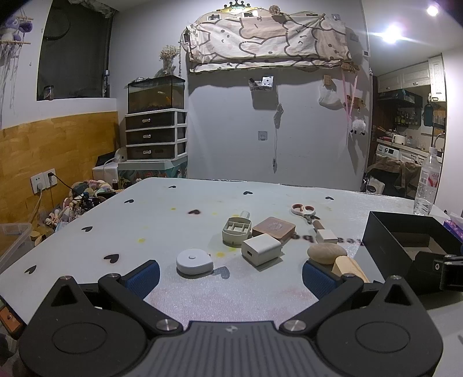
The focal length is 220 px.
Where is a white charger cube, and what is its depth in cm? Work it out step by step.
Pixel: (259, 249)
Endpoints: (243, 256), (279, 241)
Size in pixels = √((279 − 243)² + (256 − 241)²) = 39 px
Physical size ≈ 6.4 cm
Depth = focal length × physical size ÷ size in pixels = 220 × 6.4 ÷ 39 = 36.1 cm
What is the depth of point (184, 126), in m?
1.202
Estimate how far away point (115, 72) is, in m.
1.157
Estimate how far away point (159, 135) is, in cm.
109.2
